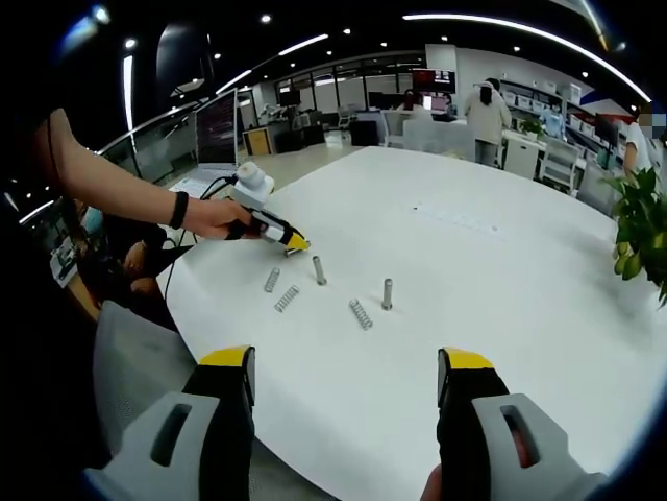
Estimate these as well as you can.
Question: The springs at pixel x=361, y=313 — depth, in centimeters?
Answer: 32.4 centimeters

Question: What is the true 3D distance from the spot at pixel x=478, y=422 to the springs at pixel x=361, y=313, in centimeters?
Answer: 28.3 centimeters

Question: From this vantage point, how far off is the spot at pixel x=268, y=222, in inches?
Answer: 15.0 inches

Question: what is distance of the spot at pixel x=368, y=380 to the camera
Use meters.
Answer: 0.248 meters

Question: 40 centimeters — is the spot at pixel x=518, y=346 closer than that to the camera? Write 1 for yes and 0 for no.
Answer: 1

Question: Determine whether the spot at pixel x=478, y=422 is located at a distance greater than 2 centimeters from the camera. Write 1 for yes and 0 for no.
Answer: 1

